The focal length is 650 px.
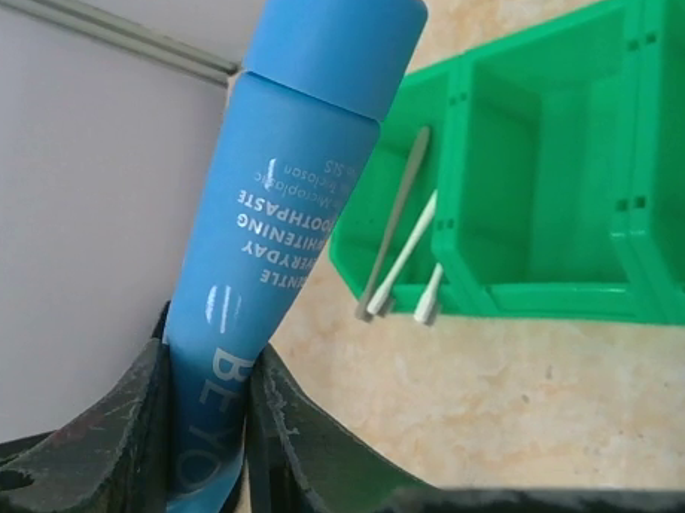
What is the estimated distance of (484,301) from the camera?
0.46 m

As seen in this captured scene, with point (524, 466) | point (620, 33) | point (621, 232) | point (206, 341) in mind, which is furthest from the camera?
point (524, 466)

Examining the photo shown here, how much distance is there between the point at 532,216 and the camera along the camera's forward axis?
0.49 meters

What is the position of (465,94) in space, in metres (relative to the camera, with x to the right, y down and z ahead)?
(0.081, -0.111, 0.462)

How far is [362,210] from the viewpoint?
0.56m

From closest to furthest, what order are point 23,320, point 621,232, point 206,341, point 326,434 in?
point 326,434 → point 206,341 → point 621,232 → point 23,320

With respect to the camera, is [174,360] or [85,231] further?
[85,231]

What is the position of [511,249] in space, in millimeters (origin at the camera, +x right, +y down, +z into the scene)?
(114, -5, 476)

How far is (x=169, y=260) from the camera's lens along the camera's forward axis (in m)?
0.87

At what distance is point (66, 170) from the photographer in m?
0.78

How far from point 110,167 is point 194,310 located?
2.529 feet

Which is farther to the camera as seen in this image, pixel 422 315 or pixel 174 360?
pixel 422 315

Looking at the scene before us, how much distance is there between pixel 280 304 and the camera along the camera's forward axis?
0.12m

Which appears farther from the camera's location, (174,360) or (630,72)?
(630,72)

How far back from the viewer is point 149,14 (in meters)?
0.81

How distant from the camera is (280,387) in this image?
11.2 cm

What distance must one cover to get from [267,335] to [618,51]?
387mm

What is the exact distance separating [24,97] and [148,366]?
0.77 m

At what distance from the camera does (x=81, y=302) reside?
2.566 ft

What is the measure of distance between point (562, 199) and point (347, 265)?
0.553 feet

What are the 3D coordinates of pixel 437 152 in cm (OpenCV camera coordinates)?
(7.7, -8.9, 57.4)

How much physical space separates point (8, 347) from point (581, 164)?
25.05 inches

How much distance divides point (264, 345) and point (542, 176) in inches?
15.98
